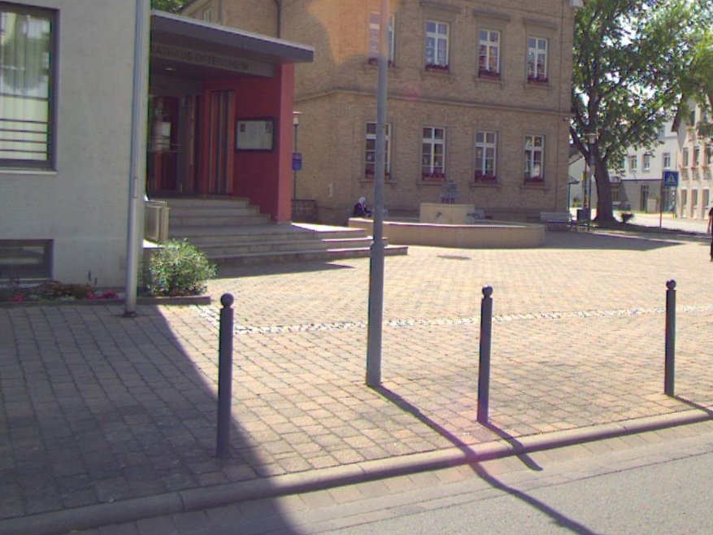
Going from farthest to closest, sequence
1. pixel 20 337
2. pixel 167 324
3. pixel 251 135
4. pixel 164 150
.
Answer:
pixel 164 150 > pixel 251 135 > pixel 167 324 > pixel 20 337

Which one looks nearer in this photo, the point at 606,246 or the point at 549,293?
the point at 549,293

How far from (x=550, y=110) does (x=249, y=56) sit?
65.4ft

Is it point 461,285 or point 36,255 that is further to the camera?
point 461,285

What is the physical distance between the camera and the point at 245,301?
9.80m

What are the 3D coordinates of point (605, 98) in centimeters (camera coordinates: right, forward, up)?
(1267, 3924, 822)

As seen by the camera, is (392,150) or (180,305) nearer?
(180,305)

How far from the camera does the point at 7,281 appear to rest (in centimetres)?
968

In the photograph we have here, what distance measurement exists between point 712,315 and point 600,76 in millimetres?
36393

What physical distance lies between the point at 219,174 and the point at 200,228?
5310mm

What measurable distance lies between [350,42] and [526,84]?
8.34 m

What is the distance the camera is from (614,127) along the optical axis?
1570 inches

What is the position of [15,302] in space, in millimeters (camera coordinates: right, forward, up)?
(-3521, 8848, -337)

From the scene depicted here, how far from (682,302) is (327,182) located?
20243mm

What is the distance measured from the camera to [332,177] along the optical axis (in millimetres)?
30086

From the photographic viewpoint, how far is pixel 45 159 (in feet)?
34.5

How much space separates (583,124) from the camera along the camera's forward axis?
42.1m

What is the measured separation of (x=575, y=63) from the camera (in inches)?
1584

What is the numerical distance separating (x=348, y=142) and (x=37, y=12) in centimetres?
2004

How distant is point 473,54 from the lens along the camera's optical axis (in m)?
32.1

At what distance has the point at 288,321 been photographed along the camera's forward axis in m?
8.68

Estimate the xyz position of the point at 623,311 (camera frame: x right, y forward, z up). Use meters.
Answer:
(3.45, 10.10, -0.55)

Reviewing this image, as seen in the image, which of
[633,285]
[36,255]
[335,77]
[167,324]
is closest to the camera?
[167,324]
